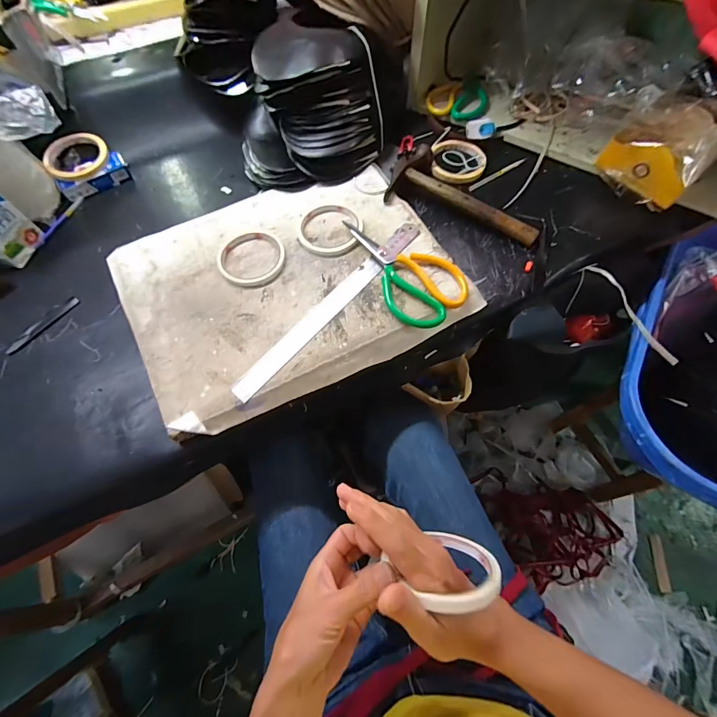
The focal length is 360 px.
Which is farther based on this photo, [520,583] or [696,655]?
[696,655]

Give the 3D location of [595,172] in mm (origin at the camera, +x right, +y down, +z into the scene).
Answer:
(362, -285, 552)

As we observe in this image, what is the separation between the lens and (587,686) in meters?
0.260

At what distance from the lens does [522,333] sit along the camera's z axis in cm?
48.3

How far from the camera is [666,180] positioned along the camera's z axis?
496 mm

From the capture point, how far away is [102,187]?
1.891ft

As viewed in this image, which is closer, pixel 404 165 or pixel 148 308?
pixel 148 308

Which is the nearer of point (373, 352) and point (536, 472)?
point (373, 352)

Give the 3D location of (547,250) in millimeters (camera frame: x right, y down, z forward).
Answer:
(265, -153, 507)

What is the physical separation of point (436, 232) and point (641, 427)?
386 mm

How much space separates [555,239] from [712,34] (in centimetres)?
22.8

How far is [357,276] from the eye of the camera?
0.466 m

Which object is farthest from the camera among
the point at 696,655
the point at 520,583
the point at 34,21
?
the point at 696,655

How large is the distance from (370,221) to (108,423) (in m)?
0.417

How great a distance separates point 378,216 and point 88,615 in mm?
1113

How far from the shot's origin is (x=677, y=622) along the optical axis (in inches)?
34.68

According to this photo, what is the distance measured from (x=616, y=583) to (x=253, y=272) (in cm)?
110.3

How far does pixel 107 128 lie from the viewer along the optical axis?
23.35 inches

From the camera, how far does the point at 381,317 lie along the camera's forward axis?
439 mm

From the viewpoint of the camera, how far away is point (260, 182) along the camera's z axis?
56.1 centimetres

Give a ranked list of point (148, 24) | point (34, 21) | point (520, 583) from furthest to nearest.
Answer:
point (148, 24)
point (34, 21)
point (520, 583)

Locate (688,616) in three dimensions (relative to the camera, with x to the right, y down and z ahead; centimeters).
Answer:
(79.6, 62.1, 87.9)

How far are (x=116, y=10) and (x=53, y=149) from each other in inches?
12.60
